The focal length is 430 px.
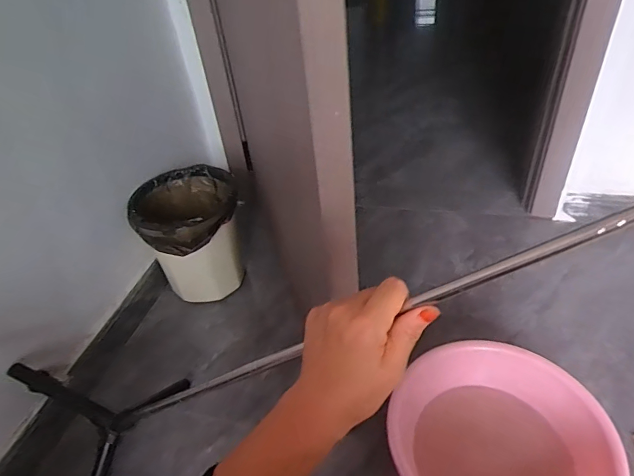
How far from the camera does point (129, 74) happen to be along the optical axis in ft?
3.134

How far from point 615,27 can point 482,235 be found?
2.019 ft

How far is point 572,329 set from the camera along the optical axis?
3.415ft

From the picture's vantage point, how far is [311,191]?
133.6 cm

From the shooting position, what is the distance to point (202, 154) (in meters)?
1.413

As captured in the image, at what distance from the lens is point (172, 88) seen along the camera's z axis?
1164 millimetres

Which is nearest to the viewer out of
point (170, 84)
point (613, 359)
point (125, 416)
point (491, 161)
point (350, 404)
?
point (350, 404)

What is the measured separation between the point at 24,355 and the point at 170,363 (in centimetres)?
30.7

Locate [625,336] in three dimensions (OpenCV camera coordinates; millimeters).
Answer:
(728, 233, 1024)

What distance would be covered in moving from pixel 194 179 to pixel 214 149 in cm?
28.2

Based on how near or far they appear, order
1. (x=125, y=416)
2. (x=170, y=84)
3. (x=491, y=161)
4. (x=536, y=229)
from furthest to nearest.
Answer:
(x=491, y=161) > (x=536, y=229) > (x=170, y=84) > (x=125, y=416)

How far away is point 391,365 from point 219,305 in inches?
36.08

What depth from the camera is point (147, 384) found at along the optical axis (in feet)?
3.334

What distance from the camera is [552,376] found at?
30.35 inches

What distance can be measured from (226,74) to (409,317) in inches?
49.76

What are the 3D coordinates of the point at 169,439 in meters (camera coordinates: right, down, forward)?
(-0.296, 0.402, 0.868)

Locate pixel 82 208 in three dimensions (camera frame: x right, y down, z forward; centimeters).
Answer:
(-51.4, -6.5, 94.9)

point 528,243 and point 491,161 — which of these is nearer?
point 528,243

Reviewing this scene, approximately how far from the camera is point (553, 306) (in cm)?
108.7

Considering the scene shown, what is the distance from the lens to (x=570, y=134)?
3.885 ft

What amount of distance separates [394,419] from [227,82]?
111.3 cm

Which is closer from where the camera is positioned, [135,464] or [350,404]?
[350,404]

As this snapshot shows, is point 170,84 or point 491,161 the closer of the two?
point 170,84
